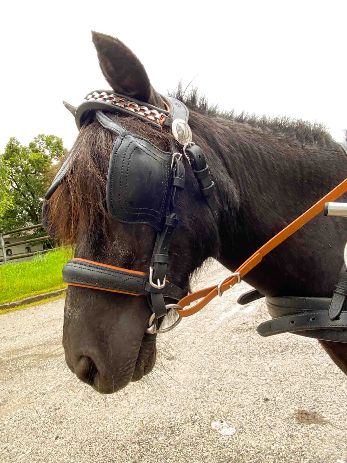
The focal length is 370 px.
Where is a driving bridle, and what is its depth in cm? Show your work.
Position in the image: (140, 196)
Opposite edges: (140, 101), (147, 331)
Size in pixels = sqrt((147 - 140)**2 + (331 - 101)**2) = 230 px
Physical size ~ 39.0 cm
Distance = focal length * physical size / size in pixels = 370 * 39.0 / 230 = 62.7 cm
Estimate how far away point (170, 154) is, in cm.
65.4
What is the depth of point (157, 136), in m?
0.666
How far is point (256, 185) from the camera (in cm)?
74.0
